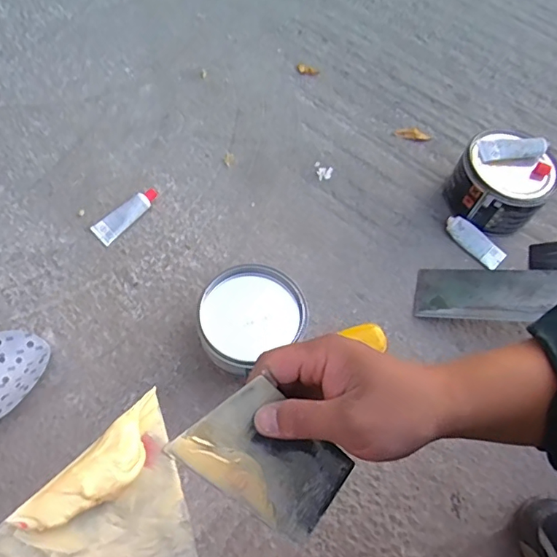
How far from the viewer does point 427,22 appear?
114.9 cm

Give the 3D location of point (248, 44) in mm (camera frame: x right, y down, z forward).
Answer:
(-67, -517, 1072)

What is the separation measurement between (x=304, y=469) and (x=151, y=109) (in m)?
0.813

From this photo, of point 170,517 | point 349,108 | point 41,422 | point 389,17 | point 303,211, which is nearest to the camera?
point 170,517

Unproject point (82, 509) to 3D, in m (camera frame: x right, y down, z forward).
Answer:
(-0.099, 0.116, 0.245)

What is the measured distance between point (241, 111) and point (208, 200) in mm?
223

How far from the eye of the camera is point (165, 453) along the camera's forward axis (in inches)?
11.37

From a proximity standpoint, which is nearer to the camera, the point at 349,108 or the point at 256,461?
the point at 256,461

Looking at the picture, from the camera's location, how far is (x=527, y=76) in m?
1.068

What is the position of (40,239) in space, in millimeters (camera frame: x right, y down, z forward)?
(-403, -66, 813)

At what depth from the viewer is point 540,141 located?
824 mm

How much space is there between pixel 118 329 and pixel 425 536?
0.516 m

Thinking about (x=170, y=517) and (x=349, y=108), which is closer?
(x=170, y=517)

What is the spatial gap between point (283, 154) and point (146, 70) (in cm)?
36.2

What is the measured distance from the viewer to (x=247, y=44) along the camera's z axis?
3.516 feet

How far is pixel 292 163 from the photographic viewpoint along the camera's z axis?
2.993ft

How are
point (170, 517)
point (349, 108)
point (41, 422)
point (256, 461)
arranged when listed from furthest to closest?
point (349, 108) > point (41, 422) > point (256, 461) > point (170, 517)

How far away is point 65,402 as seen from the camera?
692 millimetres

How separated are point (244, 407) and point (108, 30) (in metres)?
1.028

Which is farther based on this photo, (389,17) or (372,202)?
(389,17)

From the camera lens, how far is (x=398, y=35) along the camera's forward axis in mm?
1100

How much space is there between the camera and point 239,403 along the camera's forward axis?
315mm

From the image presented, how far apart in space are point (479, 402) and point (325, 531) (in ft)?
1.388
